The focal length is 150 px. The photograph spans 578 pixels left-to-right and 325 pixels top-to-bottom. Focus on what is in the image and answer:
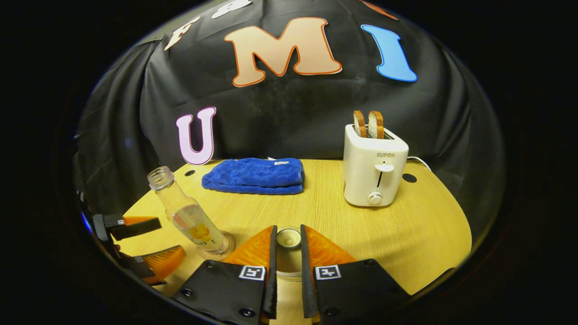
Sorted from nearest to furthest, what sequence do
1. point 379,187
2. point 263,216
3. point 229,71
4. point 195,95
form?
point 379,187, point 263,216, point 229,71, point 195,95

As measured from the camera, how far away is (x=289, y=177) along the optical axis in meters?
0.392

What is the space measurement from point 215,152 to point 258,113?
1.157ft

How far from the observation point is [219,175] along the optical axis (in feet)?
1.510

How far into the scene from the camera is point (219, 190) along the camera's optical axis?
0.428m

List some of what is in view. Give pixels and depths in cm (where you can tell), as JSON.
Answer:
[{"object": "water bottle", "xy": [189, 219]}, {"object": "folded blue towel", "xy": [255, 176], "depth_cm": 45.0}, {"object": "coaster", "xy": [231, 243], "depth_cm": 23.8}, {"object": "toaster", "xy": [374, 169], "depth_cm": 24.3}]

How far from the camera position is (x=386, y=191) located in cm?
25.5

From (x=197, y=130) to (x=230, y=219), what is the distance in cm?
56.0

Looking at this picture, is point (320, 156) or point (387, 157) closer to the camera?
point (387, 157)

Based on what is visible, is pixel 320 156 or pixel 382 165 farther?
pixel 320 156

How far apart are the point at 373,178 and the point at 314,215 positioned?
0.518 feet

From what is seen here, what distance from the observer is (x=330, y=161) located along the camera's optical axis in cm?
55.6

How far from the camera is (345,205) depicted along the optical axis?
32.3 centimetres

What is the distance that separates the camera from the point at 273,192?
0.392 metres

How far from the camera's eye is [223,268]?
6.0 cm

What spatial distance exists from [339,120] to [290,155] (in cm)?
25.7

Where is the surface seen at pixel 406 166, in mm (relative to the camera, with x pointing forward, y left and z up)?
(425, -451, 1)

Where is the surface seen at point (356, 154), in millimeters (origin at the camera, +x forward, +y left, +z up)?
(261, -130, 27)
